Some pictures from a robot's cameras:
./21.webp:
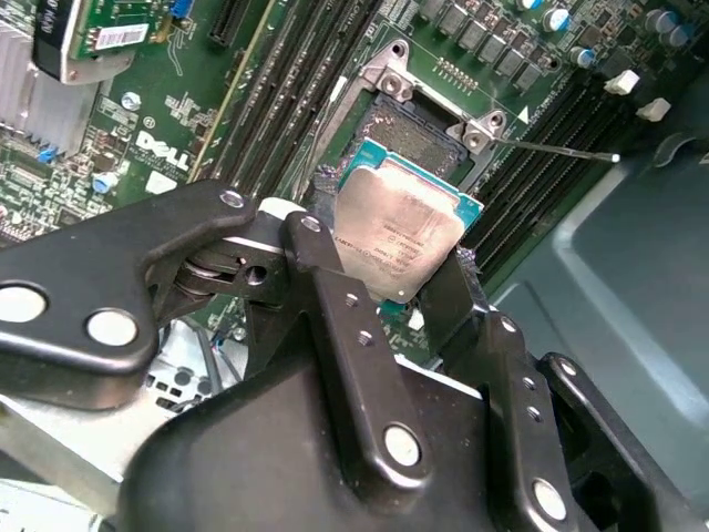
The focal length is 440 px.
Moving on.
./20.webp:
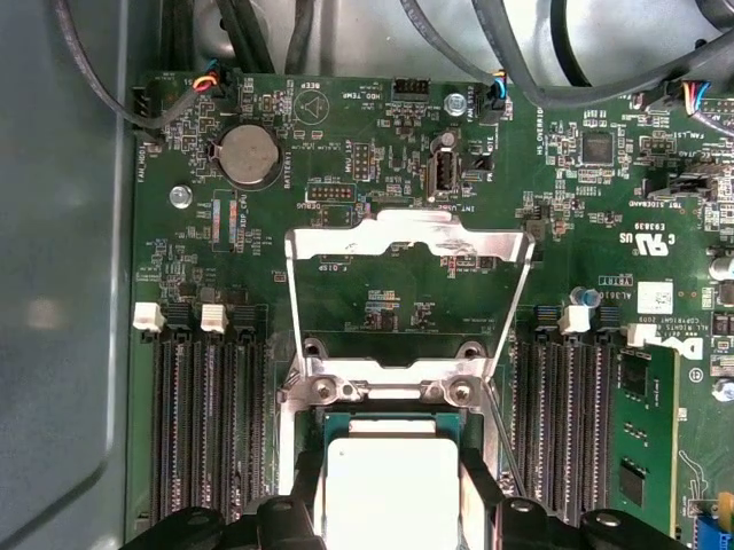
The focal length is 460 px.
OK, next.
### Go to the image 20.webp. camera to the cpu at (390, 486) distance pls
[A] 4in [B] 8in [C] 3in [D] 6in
[D] 6in

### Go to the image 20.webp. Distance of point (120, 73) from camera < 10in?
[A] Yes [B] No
[A] Yes

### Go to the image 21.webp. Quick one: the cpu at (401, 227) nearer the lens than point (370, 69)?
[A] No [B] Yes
[B] Yes

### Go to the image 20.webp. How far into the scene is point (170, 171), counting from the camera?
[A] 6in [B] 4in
[A] 6in

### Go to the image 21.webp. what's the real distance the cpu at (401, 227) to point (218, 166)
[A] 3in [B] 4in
[B] 4in

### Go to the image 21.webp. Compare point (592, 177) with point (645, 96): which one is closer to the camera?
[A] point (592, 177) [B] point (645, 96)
[B] point (645, 96)

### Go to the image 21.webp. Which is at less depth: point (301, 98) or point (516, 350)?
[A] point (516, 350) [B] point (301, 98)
[A] point (516, 350)

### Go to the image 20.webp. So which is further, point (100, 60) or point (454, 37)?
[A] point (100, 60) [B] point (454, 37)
[B] point (454, 37)

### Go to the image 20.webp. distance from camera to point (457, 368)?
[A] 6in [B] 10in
[A] 6in

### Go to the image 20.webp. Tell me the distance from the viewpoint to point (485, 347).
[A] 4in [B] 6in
[B] 6in

